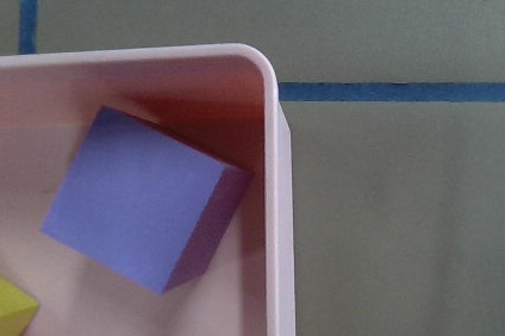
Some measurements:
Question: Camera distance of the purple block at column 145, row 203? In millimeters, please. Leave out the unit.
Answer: 235

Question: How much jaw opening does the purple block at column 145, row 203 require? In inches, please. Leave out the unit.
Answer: 3.1

